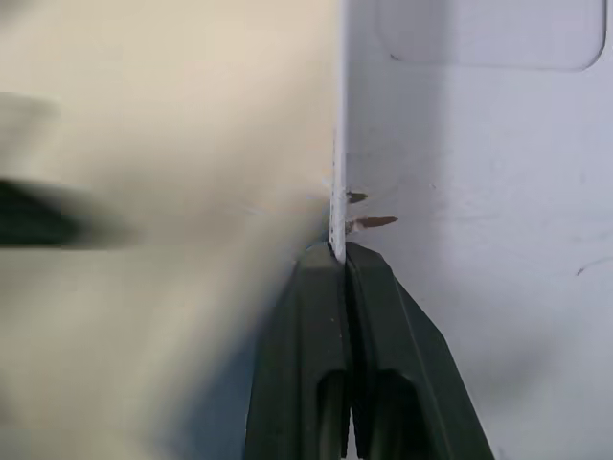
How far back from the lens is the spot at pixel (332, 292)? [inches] Approximately 2.7 inches.
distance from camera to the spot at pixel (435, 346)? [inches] The camera is 2.5 inches from the spot at pixel (435, 346).
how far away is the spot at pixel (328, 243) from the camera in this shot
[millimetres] Approximately 89 millimetres.
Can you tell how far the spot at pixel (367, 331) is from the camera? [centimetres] It's roughly 6.3 centimetres from the lens.
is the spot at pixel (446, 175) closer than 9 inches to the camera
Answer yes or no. yes
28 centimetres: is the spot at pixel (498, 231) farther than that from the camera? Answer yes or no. no
